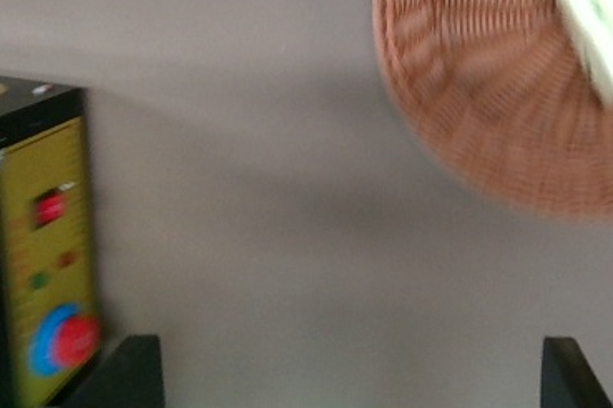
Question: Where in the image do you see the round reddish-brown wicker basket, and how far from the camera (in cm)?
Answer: x=484, y=65, 47.4 cm

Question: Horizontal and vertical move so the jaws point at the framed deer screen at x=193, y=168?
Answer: I can't tell, because I don't see any framed deer screen.

